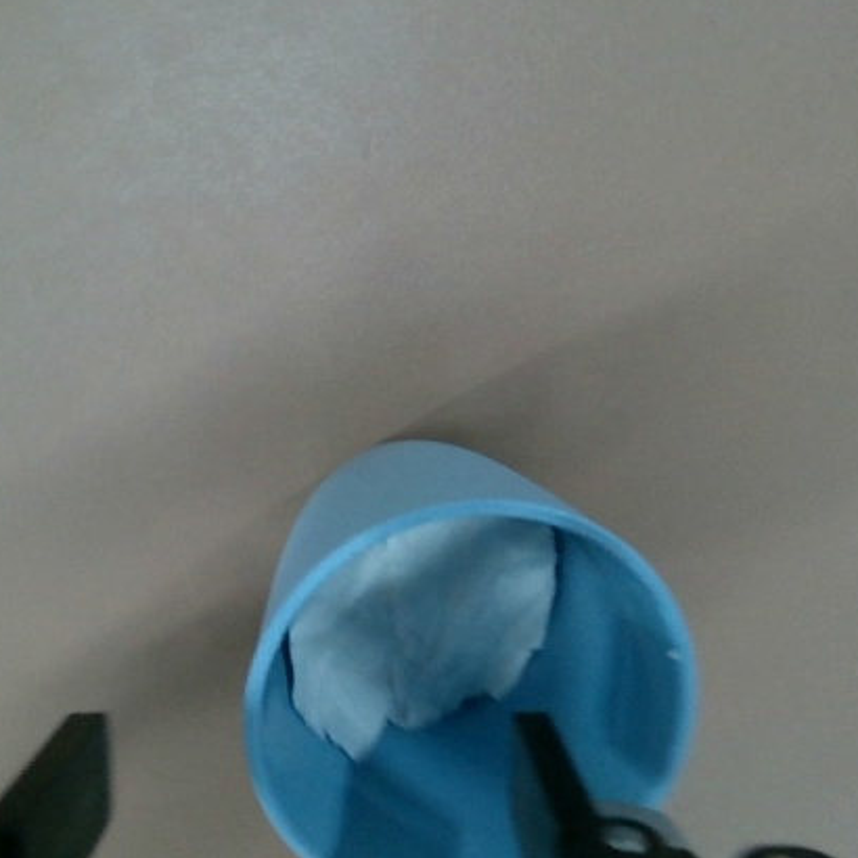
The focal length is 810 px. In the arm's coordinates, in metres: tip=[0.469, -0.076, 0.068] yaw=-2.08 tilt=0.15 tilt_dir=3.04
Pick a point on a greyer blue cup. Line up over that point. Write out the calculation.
Greyer blue cup: pixel (407, 827)
Where the gripper would land: (309, 740)
Error right in the image ≈ 0.019 m
Error up in the image ≈ -0.020 m
Image right, in the arm's axes = (cos(yaw), sin(yaw)) = (cos(-2.08), sin(-2.08)) = (-0.487, -0.873)
Image up, in the arm's axes = (-sin(yaw), cos(yaw)) = (0.873, -0.487)
Move = error right × image right + error up × image up = 0.019 × (-0.487, -0.873) + (-0.020) × (0.873, -0.487) = (-0.027, -0.007) m
Goal = tip + move = (0.469, -0.076) + (-0.027, -0.007) = (0.442, -0.083) m
Length of the move = √((-0.027)² + (-0.007)²) = 0.028 m
Lined up already (within 0.02 m)? 0.028 ≥ 0.02, so no
